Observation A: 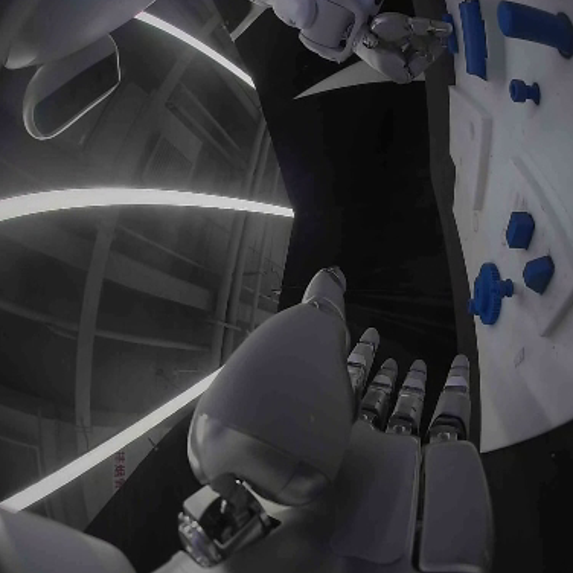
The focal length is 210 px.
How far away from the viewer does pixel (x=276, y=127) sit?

146.8 centimetres

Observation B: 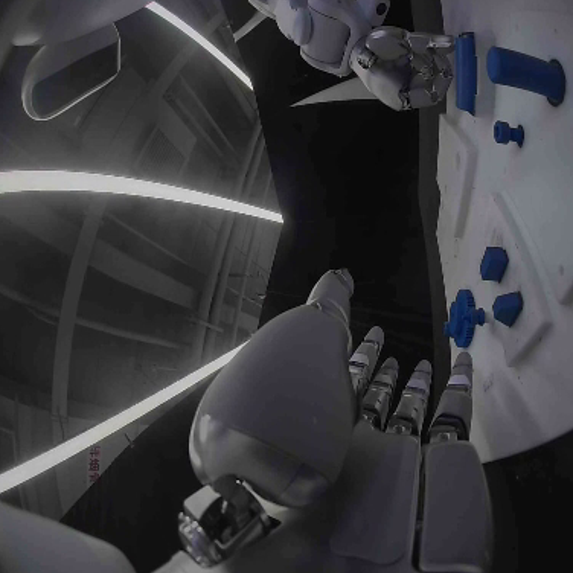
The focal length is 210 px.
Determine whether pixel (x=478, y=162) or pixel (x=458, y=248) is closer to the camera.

pixel (x=478, y=162)

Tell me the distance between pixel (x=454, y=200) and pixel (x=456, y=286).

10.0 centimetres

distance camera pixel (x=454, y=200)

20.3 centimetres

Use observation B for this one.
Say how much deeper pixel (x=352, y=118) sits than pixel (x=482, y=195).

90.0 centimetres

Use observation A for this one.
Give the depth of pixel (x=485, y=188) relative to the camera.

16.2 centimetres

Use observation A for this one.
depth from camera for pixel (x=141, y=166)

193.9 centimetres

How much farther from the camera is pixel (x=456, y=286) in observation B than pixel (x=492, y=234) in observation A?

7.6 centimetres

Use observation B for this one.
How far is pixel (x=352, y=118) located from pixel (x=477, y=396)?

130.1 centimetres

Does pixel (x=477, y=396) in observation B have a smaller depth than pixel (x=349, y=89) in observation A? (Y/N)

Y

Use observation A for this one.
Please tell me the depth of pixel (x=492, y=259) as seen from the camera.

15.6 centimetres

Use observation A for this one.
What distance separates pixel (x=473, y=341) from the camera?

22.6 centimetres

